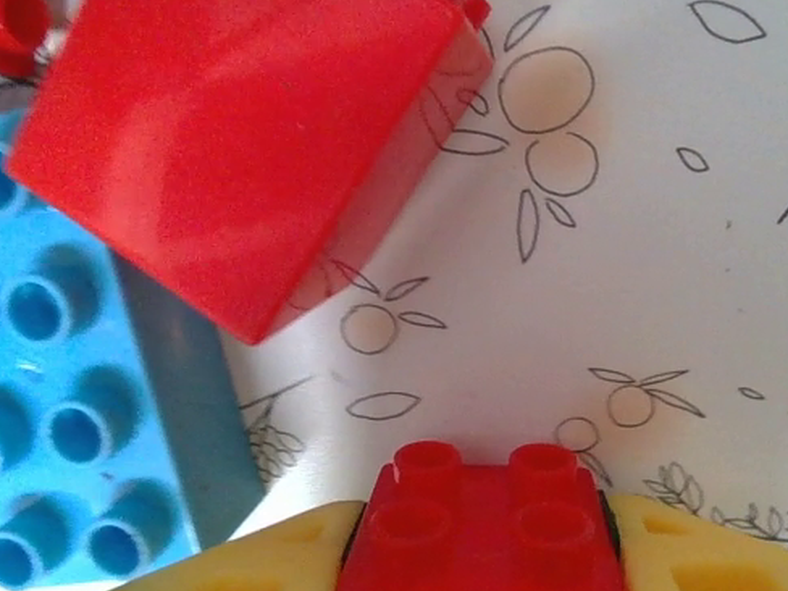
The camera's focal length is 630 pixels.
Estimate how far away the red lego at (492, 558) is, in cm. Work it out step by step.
Physical span ≈ 3.1 cm
Edge pixels: (347, 558), (616, 558)
Span in pixels = 616 − 347 = 269 px
Depth = focal length × physical span / span in pixels = 630 × 3.1 / 269 = 7.3 cm
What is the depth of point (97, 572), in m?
0.08
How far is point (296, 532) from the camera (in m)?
0.08
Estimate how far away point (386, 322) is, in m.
0.09
